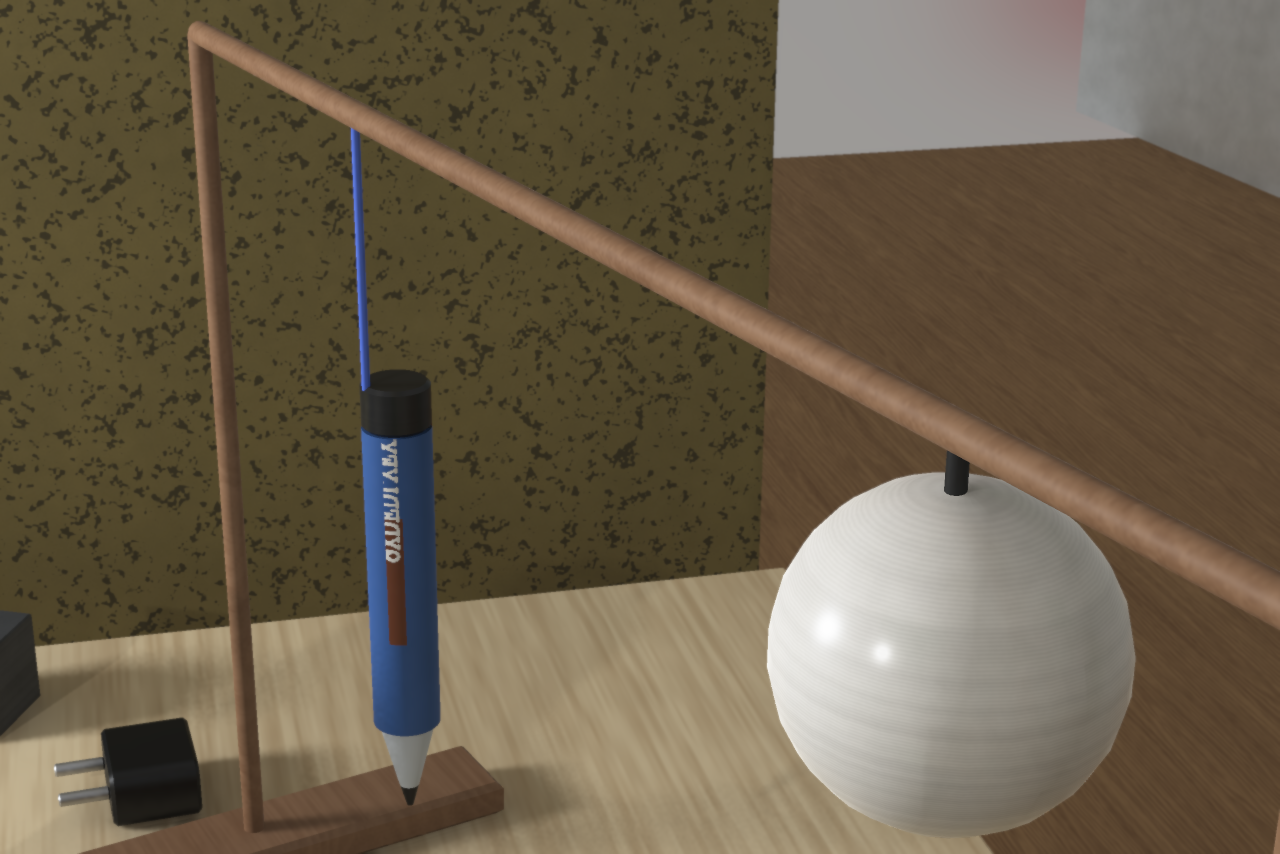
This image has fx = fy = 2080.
Prompt: Which is further off, the marker at (401, 566) or the ball at (950, 656)? Answer in a sentence.
Response: Of the marker at (401, 566) and the ball at (950, 656), the camera is farther from the marker.

Prompt: Is point (1066, 672) nearer the camera than the charger at (142, 772) is?
Response: Yes.

Prompt: camera to point (587, 584) distance pls
Tell me briefly.
Response: Point (587, 584) lies at roughly 0.915 meters from the camera.

Prompt: Tell me how far into the scene point (118, 779) sits, measured from the camera. Answer in a sentence.
Response: The estimated depth of point (118, 779) from the camera is 0.666 meters.

